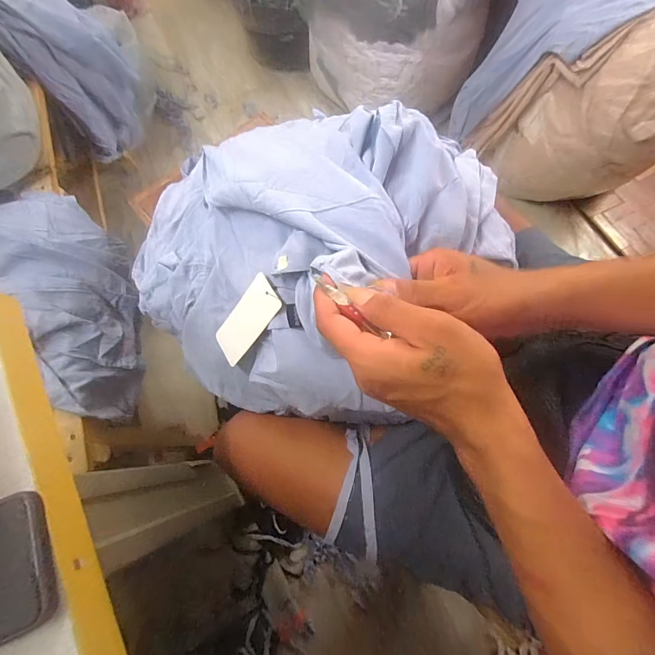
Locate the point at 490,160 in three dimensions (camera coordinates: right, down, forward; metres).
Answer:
(0.511, -0.524, 1.133)

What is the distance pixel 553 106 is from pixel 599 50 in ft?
0.41

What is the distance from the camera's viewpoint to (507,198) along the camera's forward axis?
1.17 meters

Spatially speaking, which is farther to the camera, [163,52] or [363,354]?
[163,52]

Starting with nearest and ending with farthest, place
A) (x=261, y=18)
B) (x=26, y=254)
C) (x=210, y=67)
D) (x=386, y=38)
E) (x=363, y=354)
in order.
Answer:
(x=363, y=354) → (x=26, y=254) → (x=386, y=38) → (x=261, y=18) → (x=210, y=67)

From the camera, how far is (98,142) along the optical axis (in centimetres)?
91.0

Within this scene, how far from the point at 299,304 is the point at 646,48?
0.90m

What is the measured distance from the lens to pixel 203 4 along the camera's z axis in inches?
58.30

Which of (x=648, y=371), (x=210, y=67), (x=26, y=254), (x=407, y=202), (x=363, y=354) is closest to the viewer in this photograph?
(x=363, y=354)

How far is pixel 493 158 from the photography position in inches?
44.01

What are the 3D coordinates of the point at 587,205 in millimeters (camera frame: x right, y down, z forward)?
(823, -385, 1140)

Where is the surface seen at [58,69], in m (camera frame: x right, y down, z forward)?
(-0.581, -0.556, 0.778)

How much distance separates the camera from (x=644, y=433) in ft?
0.83

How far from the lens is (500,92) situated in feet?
3.02

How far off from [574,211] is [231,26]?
140.2 cm

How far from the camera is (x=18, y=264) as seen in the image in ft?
1.79

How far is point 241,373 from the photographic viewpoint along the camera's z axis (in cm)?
44.8

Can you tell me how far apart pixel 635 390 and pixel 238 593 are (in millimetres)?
864

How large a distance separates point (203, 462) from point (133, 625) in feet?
1.04

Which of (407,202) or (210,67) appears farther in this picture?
(210,67)

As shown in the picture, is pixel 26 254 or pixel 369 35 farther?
pixel 369 35

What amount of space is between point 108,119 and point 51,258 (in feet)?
1.73

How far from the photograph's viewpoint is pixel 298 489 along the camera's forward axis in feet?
1.38
